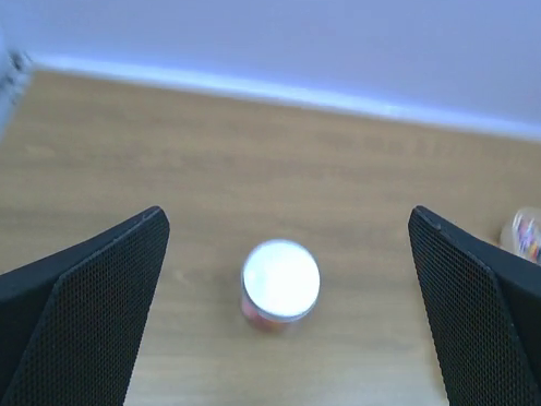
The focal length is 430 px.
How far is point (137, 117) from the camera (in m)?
0.63
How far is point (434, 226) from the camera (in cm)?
12.2
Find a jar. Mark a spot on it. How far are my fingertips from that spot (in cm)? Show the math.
Where the fingertips would meet: at (285, 217), depth: about 14.9 cm
Jar: at (280, 275), depth: about 45.3 cm
Ahead = object depth - fingertip depth = 45.3 - 14.9 = 30.4 cm
Right of the fingertips: about -1.8 cm
Down from the fingertips: about 10.0 cm
Total distance = sqrt(ahead^2 + right^2 + down^2) = sqrt(30.4^2 + (-1.8)^2 + 10.0^2) = 32.1 cm
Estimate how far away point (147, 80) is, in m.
0.68
